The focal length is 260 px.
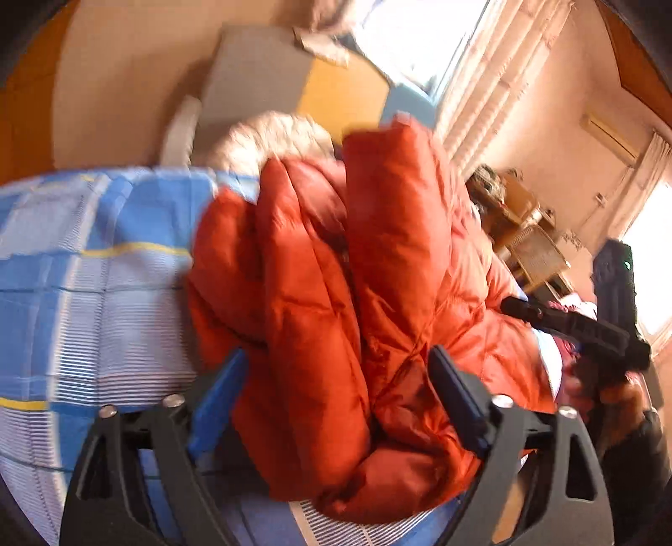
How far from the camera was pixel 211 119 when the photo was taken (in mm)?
690

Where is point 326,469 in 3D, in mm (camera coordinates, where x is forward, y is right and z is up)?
(79, -3, -69)

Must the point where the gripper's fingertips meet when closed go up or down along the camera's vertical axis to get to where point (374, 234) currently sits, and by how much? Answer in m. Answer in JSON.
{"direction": "up", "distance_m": 0.059}

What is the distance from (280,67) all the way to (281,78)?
4.6 cm

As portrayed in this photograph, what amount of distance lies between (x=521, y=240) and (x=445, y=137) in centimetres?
81.2

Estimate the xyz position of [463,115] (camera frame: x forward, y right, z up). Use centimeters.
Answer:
(116.3, 75.6, 99.6)

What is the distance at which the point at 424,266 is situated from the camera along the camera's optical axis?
121mm

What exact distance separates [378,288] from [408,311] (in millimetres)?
18

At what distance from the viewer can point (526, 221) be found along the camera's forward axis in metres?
1.712

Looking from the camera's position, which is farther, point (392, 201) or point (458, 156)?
point (458, 156)

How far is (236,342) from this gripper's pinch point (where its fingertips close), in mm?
63

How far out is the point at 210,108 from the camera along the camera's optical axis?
2.172 ft

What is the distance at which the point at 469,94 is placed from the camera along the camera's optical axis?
104.1 centimetres

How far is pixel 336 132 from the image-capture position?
94.1cm

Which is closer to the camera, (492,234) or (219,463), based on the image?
(219,463)

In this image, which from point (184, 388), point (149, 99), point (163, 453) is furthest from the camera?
point (149, 99)

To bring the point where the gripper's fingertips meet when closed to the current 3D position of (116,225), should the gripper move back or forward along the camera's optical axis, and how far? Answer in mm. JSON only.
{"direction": "forward", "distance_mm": 66}

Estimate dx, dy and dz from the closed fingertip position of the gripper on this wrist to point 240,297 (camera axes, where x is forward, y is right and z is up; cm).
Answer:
(0.7, -5.2, 2.7)

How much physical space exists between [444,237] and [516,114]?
234.6cm

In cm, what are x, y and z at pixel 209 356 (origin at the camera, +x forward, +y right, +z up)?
(14.2, -7.7, -4.5)

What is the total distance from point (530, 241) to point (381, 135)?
1685mm

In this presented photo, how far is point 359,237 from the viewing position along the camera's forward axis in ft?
0.431

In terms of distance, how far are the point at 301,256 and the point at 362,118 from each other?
108.7cm

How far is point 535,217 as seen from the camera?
175.9 centimetres

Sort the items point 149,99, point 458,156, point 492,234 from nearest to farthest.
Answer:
point 149,99 → point 458,156 → point 492,234

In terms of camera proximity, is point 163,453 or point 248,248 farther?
point 248,248

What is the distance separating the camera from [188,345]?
0.546 feet
